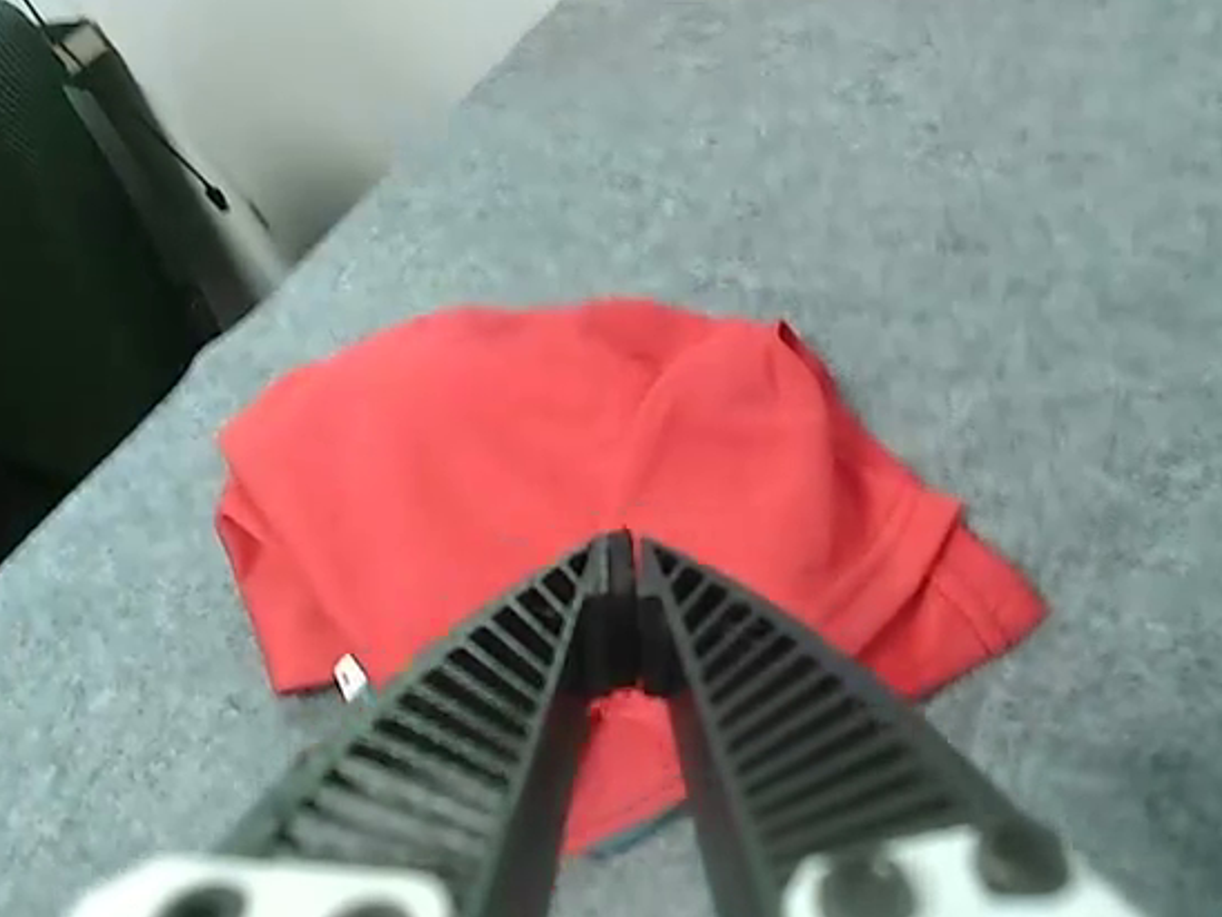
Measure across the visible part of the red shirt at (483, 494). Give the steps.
Real size ≈ 23.8 cm
Edges: (224, 493), (951, 498)
Apparent size = √((951 - 224)² + (498 - 493)²) = 727 px
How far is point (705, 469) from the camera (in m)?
0.269
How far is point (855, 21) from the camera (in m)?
0.490
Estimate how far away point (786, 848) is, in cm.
7.9
